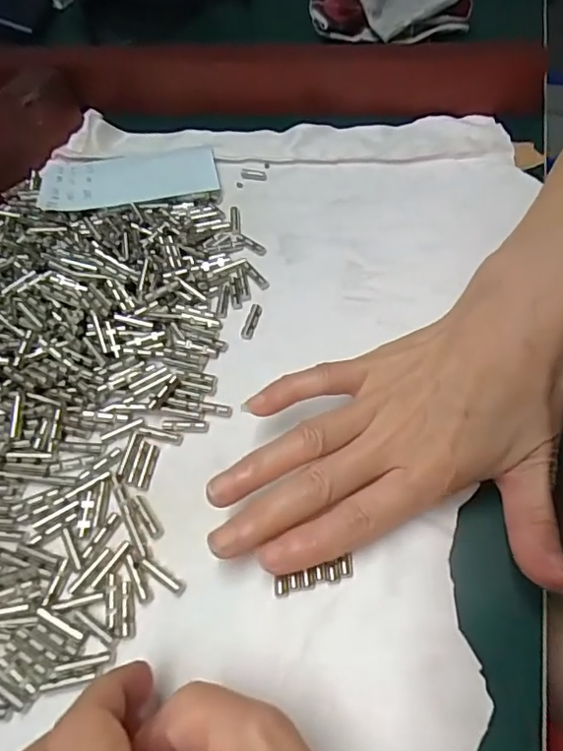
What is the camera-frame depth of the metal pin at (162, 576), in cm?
22.0
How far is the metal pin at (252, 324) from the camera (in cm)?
29.0
